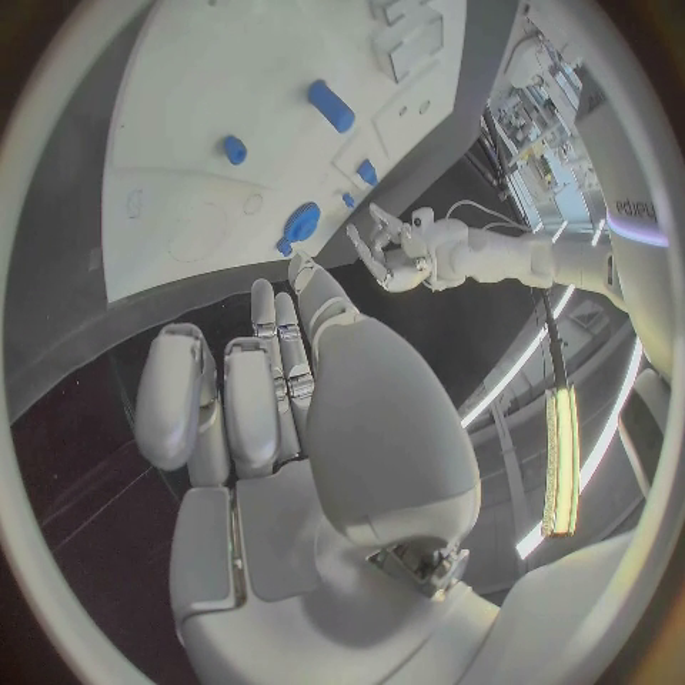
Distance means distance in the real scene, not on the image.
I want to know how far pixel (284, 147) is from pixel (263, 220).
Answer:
9.0 cm
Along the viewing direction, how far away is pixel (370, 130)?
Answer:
18.9 cm
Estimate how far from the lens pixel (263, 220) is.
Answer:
22.1 cm
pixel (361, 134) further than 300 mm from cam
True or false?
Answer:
False
